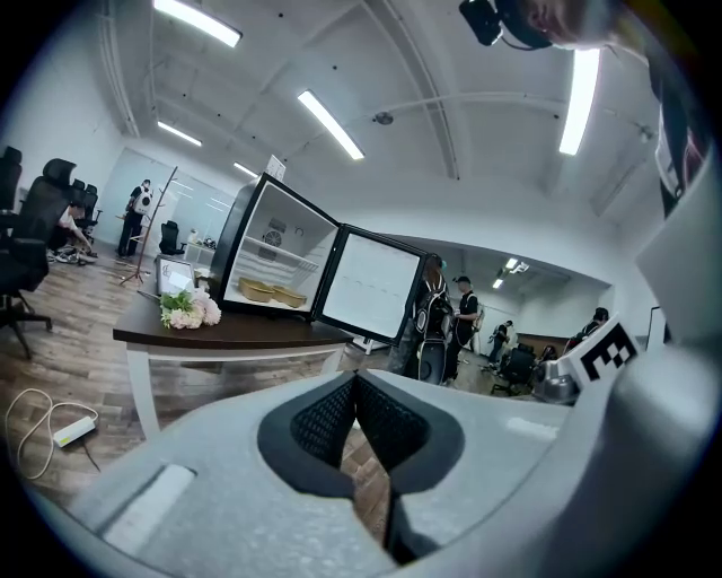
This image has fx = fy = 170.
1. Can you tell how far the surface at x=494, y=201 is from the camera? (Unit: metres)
approx. 2.18 m
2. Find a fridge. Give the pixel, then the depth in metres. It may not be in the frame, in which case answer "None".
x=271, y=260, 0.78 m
